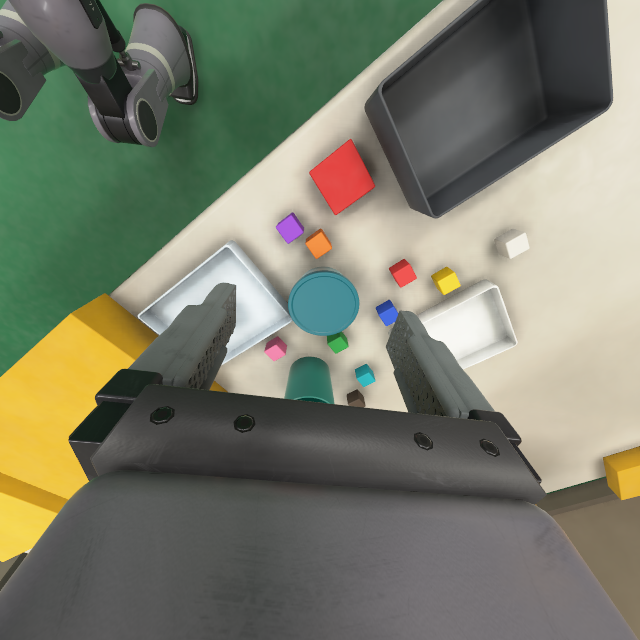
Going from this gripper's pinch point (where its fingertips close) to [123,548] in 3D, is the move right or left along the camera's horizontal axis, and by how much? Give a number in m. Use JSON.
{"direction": "left", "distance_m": 0.026}

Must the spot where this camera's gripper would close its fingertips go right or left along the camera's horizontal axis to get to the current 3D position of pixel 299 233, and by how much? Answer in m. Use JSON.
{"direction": "left", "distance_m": 0.026}

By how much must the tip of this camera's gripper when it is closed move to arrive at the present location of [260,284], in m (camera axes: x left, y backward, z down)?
(0.093, -0.254, -0.056)

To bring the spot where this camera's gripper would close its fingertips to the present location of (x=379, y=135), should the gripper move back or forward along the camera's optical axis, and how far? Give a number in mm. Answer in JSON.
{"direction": "forward", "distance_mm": 144}

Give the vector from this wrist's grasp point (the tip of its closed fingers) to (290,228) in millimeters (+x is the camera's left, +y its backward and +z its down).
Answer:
(37, -187, -121)

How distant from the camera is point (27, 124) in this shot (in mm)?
930

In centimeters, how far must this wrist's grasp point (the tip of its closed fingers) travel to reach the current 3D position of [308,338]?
31.6

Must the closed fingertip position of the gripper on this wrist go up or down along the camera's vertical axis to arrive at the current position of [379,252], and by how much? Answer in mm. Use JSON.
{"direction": "up", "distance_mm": 101}

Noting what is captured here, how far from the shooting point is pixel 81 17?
1.427 feet

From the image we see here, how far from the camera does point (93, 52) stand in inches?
18.72

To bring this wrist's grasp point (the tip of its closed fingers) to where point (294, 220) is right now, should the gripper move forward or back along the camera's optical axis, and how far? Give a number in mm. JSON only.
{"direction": "forward", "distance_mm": 182}

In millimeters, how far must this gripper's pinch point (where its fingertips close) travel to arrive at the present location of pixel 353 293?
217

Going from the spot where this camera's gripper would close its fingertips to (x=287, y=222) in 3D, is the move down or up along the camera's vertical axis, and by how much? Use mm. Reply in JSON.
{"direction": "up", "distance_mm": 128}

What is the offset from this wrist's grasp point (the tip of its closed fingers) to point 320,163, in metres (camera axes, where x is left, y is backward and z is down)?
(-0.003, -0.148, -0.184)

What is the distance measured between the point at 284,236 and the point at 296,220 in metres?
0.026

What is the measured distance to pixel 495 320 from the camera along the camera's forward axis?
45.0 centimetres

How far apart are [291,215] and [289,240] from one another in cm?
3.2

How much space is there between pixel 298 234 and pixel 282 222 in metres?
0.026

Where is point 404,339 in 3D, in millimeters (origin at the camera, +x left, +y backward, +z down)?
(-46, -139, 11)

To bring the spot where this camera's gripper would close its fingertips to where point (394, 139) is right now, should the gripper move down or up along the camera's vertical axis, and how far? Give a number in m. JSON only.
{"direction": "up", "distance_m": 0.182}
